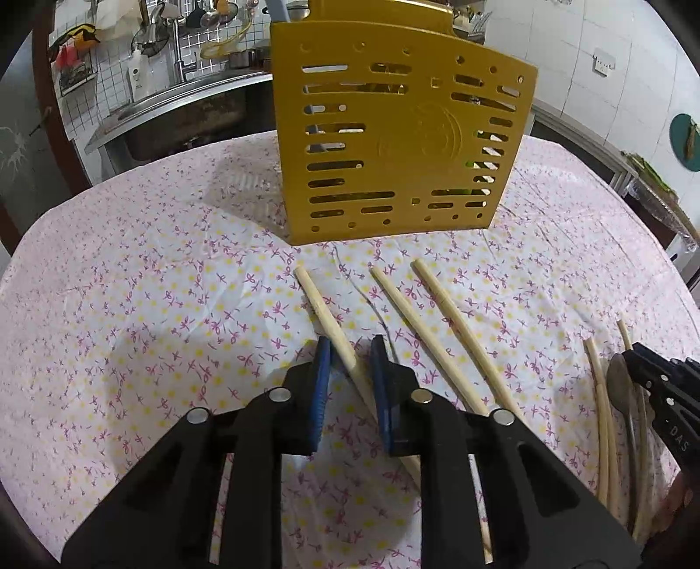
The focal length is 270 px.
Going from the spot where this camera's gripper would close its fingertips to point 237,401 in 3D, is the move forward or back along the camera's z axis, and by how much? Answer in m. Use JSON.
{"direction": "back", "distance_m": 0.026}

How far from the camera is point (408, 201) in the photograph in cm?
15.8

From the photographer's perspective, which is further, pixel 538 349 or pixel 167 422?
pixel 538 349

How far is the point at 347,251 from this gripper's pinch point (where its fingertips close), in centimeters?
6.1

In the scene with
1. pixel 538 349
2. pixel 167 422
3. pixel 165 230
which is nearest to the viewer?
pixel 167 422

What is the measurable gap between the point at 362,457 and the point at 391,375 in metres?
0.043

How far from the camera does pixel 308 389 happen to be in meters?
0.076

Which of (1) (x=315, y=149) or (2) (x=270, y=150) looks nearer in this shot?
(1) (x=315, y=149)

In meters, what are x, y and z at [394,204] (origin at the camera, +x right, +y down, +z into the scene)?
(0.027, -0.045, 0.157)

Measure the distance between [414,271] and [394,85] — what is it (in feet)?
0.337

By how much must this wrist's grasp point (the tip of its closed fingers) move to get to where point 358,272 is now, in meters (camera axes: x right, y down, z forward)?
(0.005, -0.038, 0.022)

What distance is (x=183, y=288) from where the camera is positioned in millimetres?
138

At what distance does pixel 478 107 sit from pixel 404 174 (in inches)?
2.39

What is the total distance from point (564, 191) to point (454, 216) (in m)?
0.220

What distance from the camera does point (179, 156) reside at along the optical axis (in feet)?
0.836

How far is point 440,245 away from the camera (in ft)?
0.559

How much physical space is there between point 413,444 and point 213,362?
10.0 cm

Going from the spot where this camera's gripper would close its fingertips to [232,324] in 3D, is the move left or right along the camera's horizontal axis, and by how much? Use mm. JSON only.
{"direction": "left", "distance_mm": 59}

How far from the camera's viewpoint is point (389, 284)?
0.481 feet

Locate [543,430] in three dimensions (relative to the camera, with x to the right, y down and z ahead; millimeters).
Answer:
(99, 77, 95)

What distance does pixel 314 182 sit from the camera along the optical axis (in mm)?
138

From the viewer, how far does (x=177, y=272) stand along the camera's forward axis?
5.70 inches

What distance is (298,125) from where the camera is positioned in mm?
110

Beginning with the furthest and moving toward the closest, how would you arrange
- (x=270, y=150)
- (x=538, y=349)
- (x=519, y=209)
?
(x=270, y=150) → (x=519, y=209) → (x=538, y=349)

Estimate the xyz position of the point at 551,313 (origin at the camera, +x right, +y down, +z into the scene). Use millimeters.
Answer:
(131, 22, 139)

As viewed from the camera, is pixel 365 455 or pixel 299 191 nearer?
pixel 365 455

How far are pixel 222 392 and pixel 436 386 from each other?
0.099m
